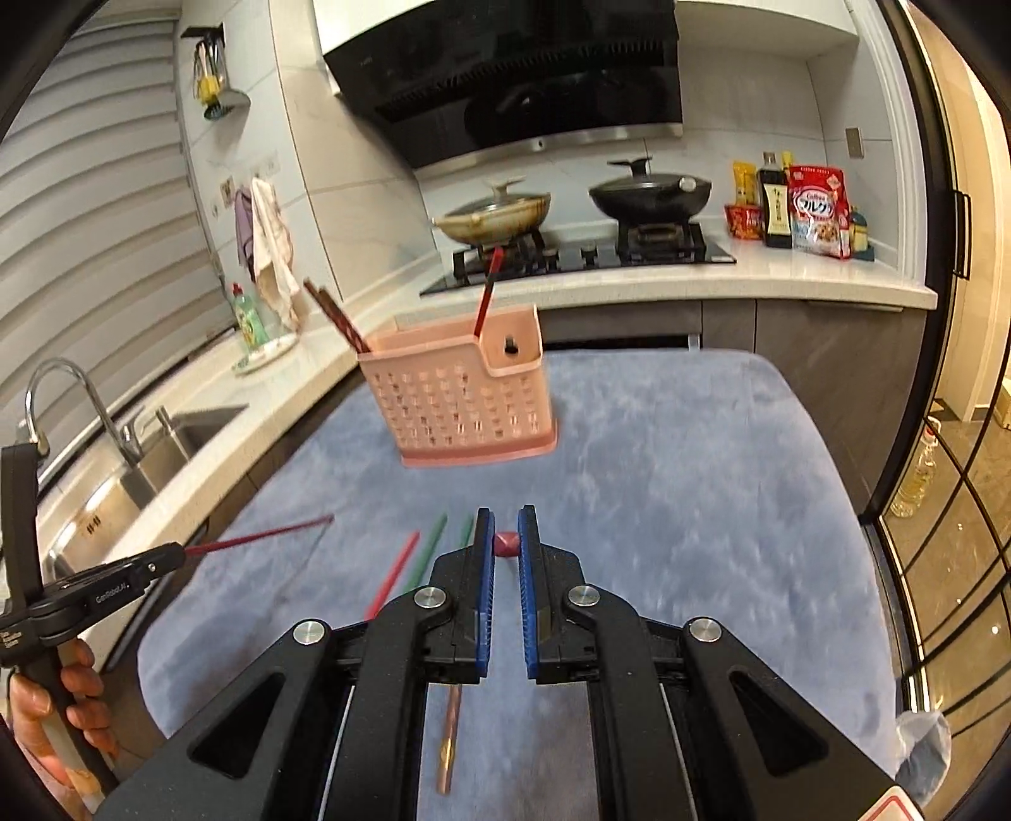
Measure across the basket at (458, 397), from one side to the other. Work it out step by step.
Real span ≈ 15.9 cm
Edges: (445, 320), (471, 463)
Apparent span = √((471 − 445)² + (463 − 320)²) = 145 px
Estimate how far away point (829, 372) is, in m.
0.66
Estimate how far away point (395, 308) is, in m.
0.90
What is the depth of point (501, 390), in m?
0.38
